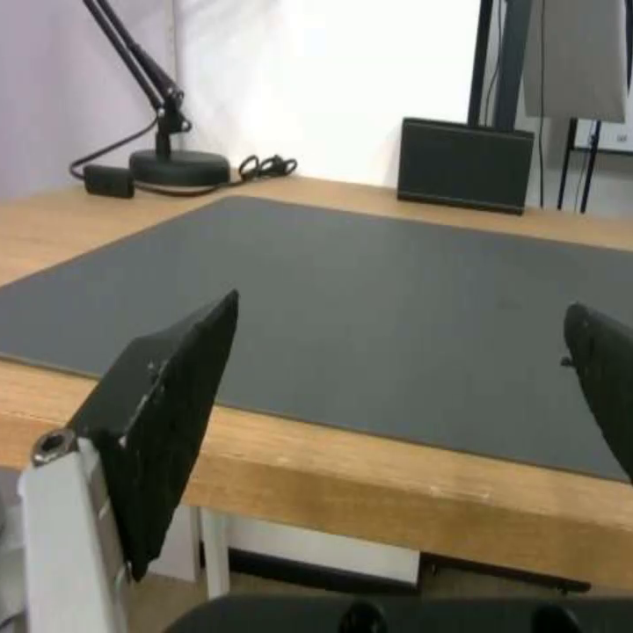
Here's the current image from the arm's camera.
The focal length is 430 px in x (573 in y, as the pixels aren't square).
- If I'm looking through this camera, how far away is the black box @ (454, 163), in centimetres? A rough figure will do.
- Close to 66 cm.
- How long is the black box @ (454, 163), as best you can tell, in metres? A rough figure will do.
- around 0.20 m
